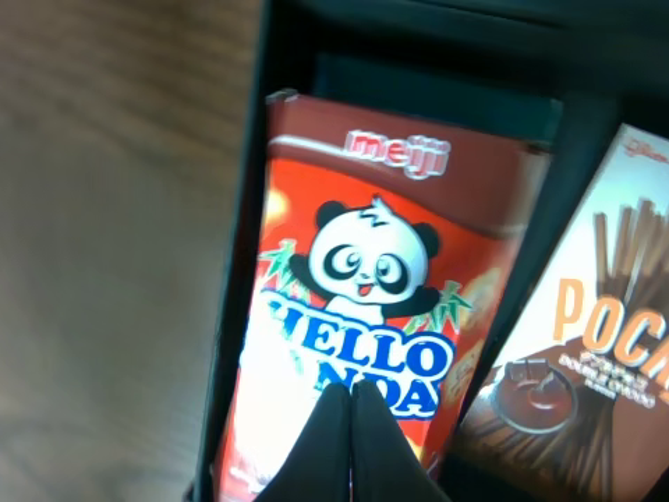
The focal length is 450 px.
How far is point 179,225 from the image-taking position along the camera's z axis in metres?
0.23

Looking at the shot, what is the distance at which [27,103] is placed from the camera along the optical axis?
0.790ft

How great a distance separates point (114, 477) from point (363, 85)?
11.52 inches

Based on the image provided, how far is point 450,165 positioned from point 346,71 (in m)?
0.06

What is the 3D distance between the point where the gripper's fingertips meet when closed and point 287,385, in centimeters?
4.4

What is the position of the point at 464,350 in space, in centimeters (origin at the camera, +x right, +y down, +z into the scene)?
(3.6, 2.8, 12.6)

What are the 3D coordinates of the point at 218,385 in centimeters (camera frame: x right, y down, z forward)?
(-3.9, 4.6, 15.5)

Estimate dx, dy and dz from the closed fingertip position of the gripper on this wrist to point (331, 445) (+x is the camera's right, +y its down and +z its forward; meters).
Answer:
(-0.002, -0.005, -0.027)

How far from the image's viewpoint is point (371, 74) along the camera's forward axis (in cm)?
14.3

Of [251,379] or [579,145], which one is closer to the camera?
[251,379]

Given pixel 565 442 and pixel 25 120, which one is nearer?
pixel 565 442

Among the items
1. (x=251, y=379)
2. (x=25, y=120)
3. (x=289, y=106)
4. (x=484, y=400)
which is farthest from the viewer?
(x=25, y=120)

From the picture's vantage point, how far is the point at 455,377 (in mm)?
128

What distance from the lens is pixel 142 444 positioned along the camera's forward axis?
280mm

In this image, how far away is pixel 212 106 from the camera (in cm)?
21.3

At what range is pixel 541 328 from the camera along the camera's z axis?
0.17 meters

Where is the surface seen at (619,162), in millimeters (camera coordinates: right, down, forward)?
(98, -30, 152)

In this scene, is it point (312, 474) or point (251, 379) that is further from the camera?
point (251, 379)

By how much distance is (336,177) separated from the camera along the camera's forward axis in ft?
0.39

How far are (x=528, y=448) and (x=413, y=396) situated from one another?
0.09 m

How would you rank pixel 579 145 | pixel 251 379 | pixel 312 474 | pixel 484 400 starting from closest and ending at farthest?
1. pixel 312 474
2. pixel 251 379
3. pixel 579 145
4. pixel 484 400

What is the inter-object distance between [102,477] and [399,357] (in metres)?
0.27

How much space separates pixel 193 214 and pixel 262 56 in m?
0.12

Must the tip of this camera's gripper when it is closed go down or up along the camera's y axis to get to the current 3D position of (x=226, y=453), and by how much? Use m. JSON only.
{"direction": "down", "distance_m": 0.034}

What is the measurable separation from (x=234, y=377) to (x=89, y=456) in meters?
0.21

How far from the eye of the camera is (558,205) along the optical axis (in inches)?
6.61

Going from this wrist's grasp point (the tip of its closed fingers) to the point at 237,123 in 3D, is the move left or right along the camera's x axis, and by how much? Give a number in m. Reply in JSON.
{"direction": "left", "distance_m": 0.047}
